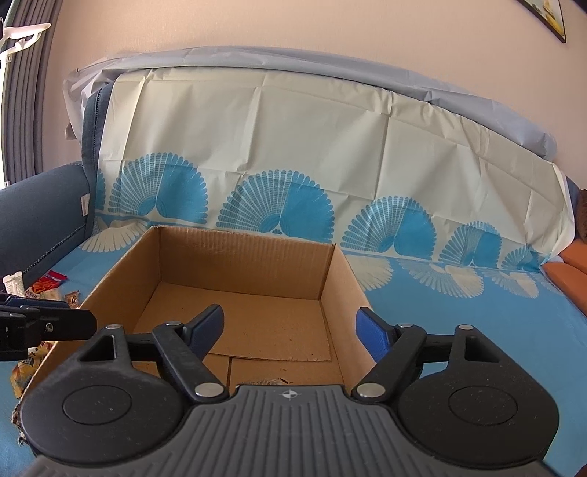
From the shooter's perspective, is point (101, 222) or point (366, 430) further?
point (101, 222)

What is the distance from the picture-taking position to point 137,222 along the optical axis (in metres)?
0.577

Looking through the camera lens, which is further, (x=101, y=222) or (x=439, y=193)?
(x=439, y=193)

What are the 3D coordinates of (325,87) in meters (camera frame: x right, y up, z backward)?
(0.083, 0.381, -0.575)

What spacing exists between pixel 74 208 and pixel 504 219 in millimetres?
1193

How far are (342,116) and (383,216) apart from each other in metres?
0.267

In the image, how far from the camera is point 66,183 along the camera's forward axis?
463 mm

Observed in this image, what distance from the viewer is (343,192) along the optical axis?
0.632 m

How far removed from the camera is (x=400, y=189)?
0.641 meters

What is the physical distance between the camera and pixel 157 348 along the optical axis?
79 millimetres

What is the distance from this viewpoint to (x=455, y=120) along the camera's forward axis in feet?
2.016

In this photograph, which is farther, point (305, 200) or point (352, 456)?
point (305, 200)

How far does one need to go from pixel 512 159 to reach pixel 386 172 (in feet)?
1.648

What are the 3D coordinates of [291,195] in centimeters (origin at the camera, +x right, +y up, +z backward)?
(0.3, 11.8, -62.1)

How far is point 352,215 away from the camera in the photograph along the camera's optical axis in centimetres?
64.9

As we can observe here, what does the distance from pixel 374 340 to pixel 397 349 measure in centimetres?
3.2

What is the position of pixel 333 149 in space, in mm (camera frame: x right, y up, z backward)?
(100, 225, -607)

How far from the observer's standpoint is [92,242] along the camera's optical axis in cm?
50.6

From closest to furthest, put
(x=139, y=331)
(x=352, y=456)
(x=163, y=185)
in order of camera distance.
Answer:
(x=352, y=456), (x=139, y=331), (x=163, y=185)

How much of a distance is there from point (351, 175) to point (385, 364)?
0.603 meters

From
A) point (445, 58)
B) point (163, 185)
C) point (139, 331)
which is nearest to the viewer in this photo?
point (139, 331)

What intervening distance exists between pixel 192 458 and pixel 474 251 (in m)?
0.881

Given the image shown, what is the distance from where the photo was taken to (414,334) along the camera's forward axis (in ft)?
0.281
